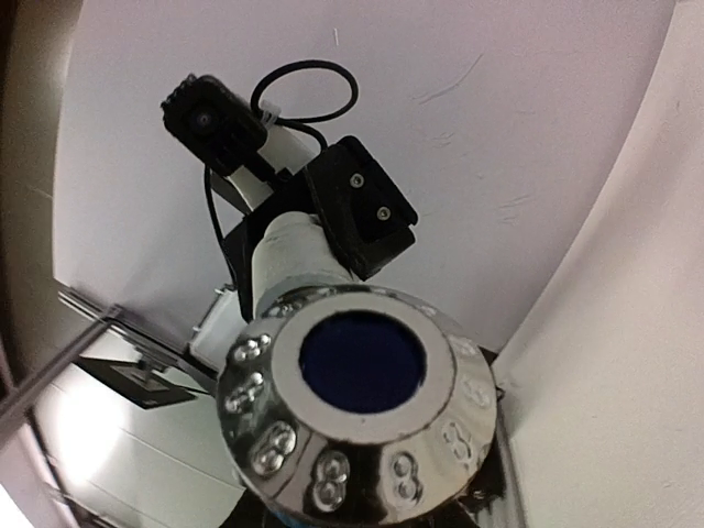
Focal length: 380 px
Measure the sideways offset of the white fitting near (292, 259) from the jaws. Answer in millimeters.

Probably 19mm to the left.

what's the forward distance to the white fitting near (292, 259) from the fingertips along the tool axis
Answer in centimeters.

4.9cm in the pointing direction.

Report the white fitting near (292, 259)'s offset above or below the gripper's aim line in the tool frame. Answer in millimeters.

It's 35mm up.

